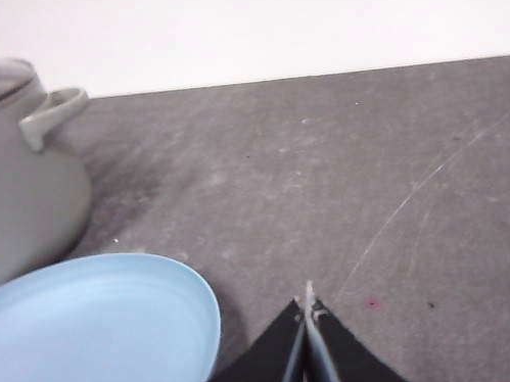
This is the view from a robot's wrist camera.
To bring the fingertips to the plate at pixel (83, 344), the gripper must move 5.6 inches left, 4.3 inches down and 5.2 inches forward.
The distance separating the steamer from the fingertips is 11.4 inches.
